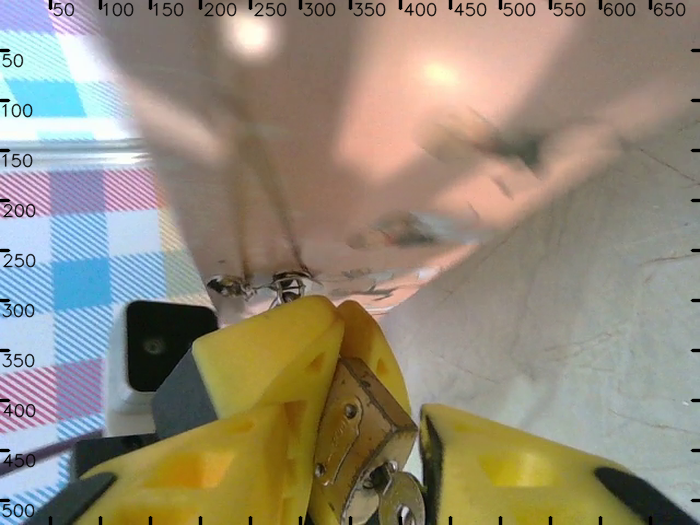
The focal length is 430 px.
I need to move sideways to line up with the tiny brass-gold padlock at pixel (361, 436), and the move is 0.002 meters right.
